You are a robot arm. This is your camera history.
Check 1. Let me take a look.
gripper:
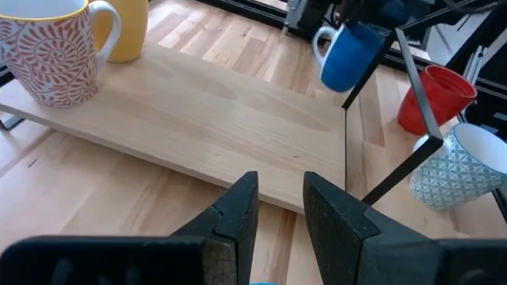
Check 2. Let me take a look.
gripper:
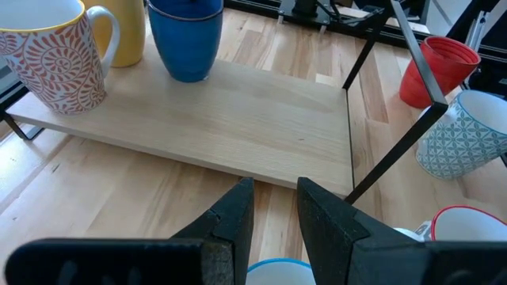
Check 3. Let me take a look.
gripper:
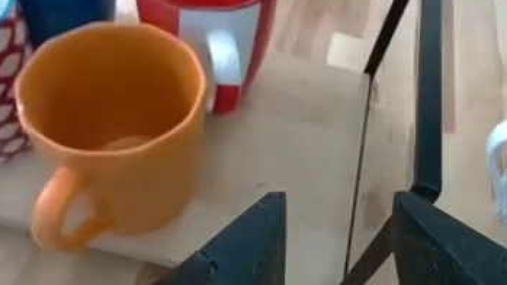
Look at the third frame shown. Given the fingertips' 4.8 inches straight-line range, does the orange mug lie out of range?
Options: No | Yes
Yes

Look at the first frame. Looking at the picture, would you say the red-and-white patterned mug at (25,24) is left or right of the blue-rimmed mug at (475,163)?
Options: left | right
left

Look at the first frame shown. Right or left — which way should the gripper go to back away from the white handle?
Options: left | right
right

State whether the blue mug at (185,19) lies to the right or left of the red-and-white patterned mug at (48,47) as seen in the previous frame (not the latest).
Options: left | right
right

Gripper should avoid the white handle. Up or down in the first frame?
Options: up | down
down

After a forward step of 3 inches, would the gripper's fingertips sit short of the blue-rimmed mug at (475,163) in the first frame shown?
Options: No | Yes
Yes

